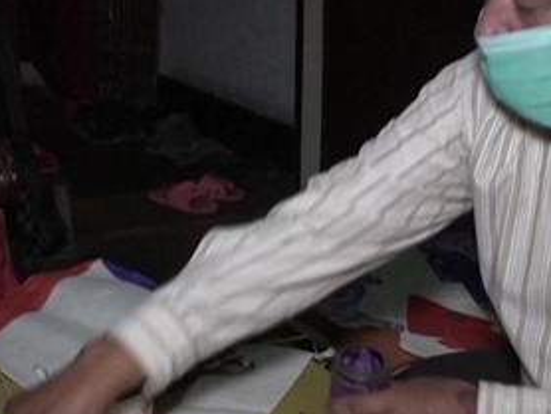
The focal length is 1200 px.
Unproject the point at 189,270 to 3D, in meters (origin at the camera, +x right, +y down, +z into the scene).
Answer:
(-0.11, 0.08, 1.50)

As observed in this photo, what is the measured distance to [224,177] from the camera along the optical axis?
497cm

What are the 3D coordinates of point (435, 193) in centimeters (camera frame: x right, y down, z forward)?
(21, -2, 158)

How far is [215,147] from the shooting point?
5.32 m

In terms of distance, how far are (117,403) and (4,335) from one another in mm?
380

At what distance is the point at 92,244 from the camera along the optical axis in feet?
13.8

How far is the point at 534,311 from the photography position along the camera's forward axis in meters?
1.55

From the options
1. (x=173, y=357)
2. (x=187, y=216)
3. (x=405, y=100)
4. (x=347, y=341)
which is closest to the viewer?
(x=173, y=357)

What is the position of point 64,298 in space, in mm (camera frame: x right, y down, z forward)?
(-335, 144, 1904)

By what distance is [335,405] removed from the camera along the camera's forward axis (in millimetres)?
1398

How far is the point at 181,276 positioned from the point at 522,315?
1.47ft

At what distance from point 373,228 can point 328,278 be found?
87mm

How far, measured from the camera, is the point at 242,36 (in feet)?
16.7

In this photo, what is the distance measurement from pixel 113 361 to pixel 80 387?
0.05 meters

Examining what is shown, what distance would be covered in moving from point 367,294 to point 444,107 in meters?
0.95

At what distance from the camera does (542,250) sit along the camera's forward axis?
1503 millimetres

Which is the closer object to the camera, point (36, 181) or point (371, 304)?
point (371, 304)

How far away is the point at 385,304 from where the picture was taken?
242 centimetres

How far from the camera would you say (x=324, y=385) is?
1.68m

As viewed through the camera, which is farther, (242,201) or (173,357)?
(242,201)

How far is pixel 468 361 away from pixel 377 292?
0.52 meters

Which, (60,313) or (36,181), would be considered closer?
(60,313)

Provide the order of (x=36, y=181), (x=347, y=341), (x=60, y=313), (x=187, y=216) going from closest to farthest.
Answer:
(x=60, y=313)
(x=347, y=341)
(x=36, y=181)
(x=187, y=216)
